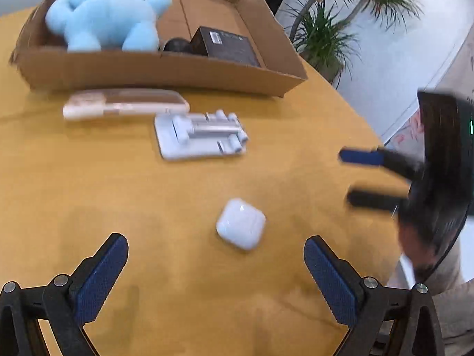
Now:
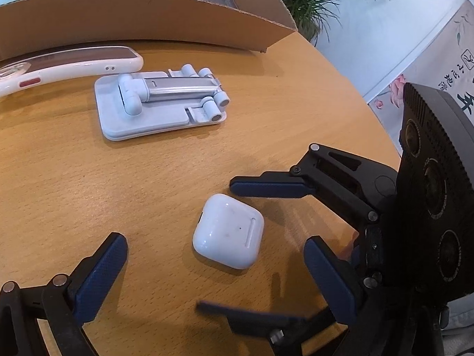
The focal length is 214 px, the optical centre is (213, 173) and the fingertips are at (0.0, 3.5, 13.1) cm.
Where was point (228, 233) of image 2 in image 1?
[238, 223]
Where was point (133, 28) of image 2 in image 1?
[180, 79]
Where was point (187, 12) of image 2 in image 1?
[221, 70]
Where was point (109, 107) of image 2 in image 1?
[166, 136]
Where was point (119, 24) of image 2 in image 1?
[171, 75]
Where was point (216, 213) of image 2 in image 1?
[232, 209]
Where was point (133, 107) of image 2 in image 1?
[183, 139]
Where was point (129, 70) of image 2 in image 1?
[179, 112]
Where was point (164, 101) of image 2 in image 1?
[203, 136]
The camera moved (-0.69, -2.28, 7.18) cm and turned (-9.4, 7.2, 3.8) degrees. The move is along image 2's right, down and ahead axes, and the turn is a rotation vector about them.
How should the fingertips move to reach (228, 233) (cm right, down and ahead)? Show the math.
Match in image 1: (238, 223)
Lens distortion: small
Without the rotation = (238, 223) rotated by (9.4, -7.2, -3.8) degrees = (213, 186)
Disparity in y = 186 − 233 = -47 px
Pixels from centre = 186 − 173 = 13 px
Depth = (focal length × move down − pixels from centre × move ahead) ÷ disparity = (214 × (-2.28) − 13 × 7.18) ÷ (-47) = (-487.92 − 93.34) ÷ (-47) = -581.26 ÷ (-47) = 12.4 cm
Right of the camera = (x − centre x) × depth ÷ focal length = (228 − 213) × 12.4 ÷ 214 = 0.9 cm
Down from the camera = (y − centre y) × depth ÷ focal length = (233 − 173) × 12.4 ÷ 214 = 3.5 cm
From the fingertips = (right, down, depth) − fingertips = (0.9, 3.5, 12.4) − (0.0, 3.5, 13.1) = (0.9, 0.0, -0.7) cm
Between the fingers? yes
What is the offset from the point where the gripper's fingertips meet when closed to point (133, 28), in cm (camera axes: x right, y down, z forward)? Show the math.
Match in image 1: (180, 79)
Lens distortion: too large to triangulate
Depth by eye ≈ 16.2 cm
Right of the camera ≈ -7.8 cm
Down from the camera ≈ -14.0 cm
From the fingertips = (right, down, depth) − fingertips = (-7.8, -14.0, 16.2) − (0.0, 3.5, 13.1) = (-7.8, -17.5, 3.1) cm
Between the fingers? no
